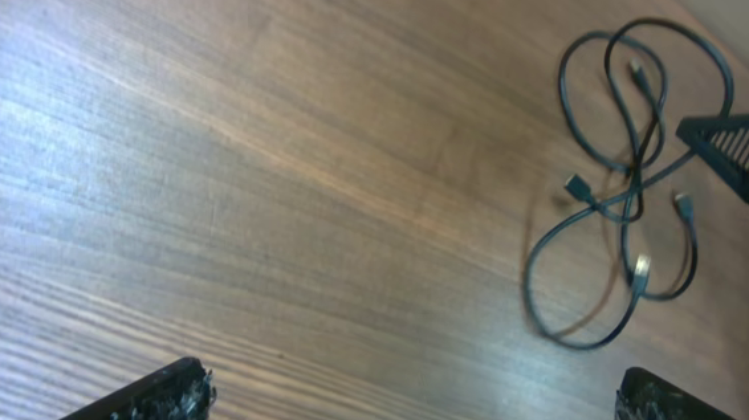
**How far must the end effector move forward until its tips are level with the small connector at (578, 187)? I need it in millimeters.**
That'd be 326 mm.

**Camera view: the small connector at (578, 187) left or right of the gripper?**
right

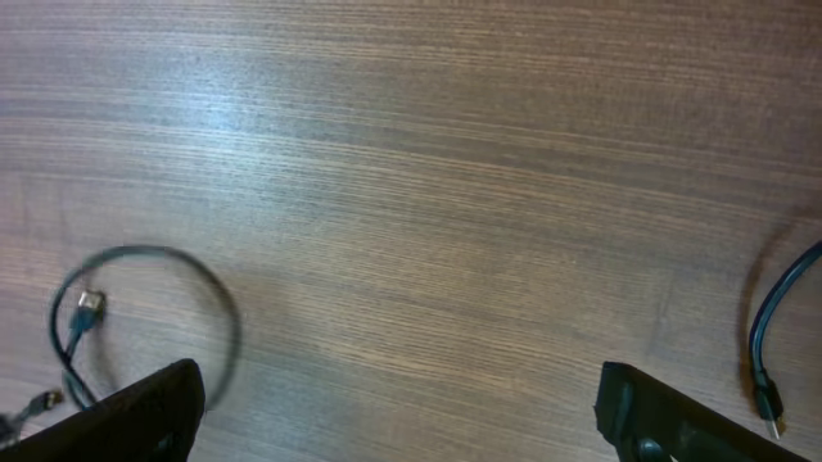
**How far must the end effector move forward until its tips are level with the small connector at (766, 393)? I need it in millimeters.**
That'd be 112 mm.

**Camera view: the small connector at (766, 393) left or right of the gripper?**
right

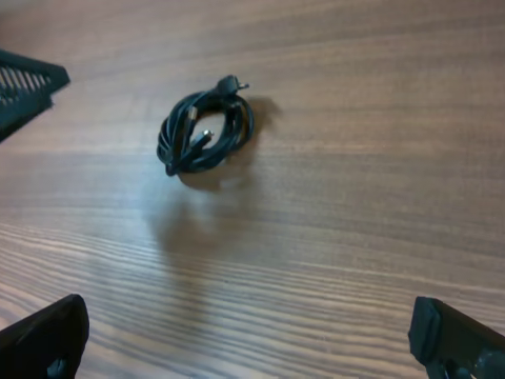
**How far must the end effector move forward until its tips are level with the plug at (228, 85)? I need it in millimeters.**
That'd be 322 mm.

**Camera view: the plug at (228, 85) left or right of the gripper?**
left

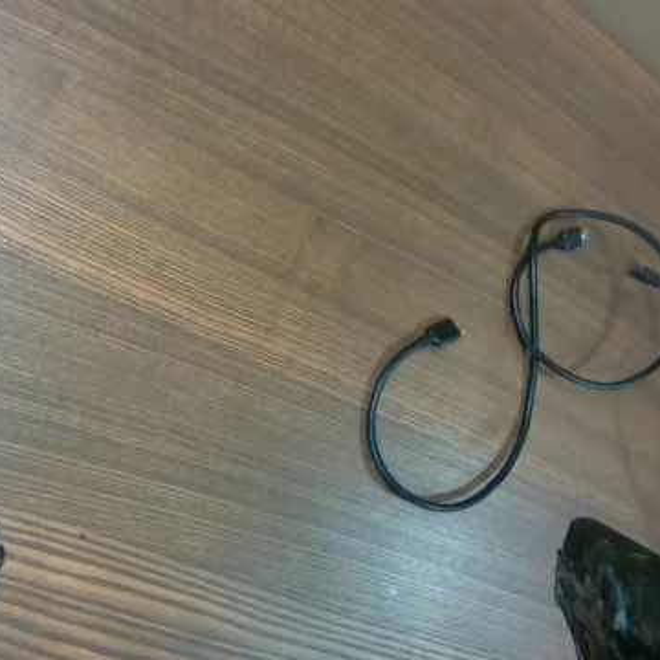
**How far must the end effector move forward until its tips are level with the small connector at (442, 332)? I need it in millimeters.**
That'd be 295 mm.

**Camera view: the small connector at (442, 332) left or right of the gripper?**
right

